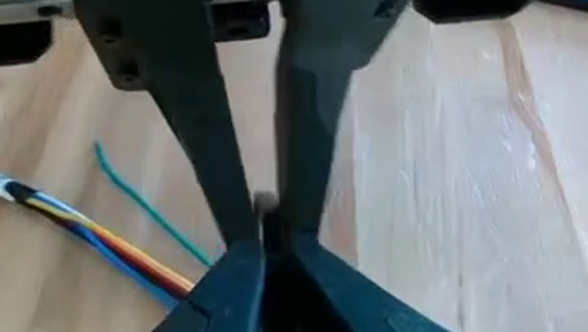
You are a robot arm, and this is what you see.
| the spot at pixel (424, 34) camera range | 292 mm |
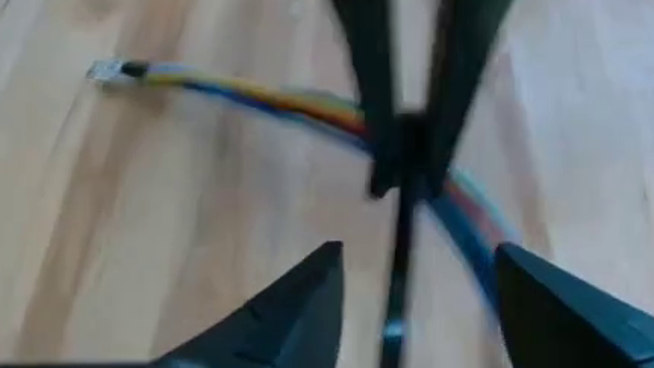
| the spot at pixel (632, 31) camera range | 206 mm |
